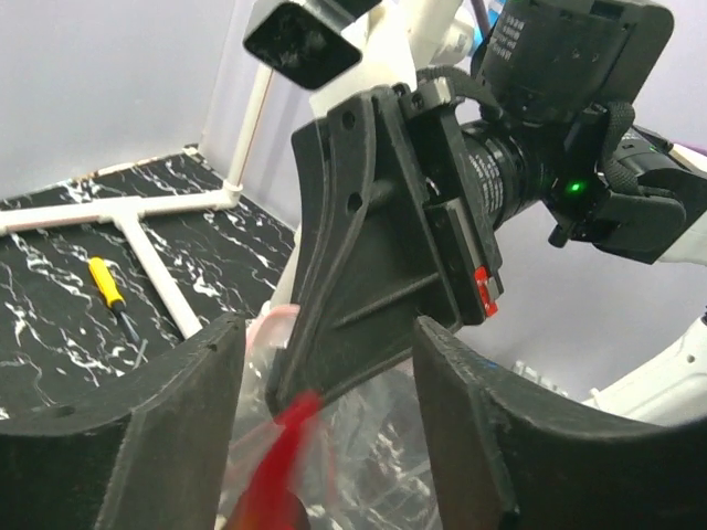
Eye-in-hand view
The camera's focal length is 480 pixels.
Between the surface at column 432, row 204 and the surface at column 249, row 230, the one that lies farther from the camera is the surface at column 249, row 230.
Compared with the surface at column 263, row 42, the surface at column 610, row 151 is farther from the lens by 4.2 centimetres.
Seen from the camera, the surface at column 652, row 204 lies at a depth of 24.5 centimetres.
The camera sees the surface at column 653, row 228 at a depth of 25.5 centimetres.
The z-distance from the camera to the surface at column 167, row 440 is 8.1 centimetres.
Between the surface at column 652, row 204 and the surface at column 653, row 228, the distance is 1.6 centimetres.
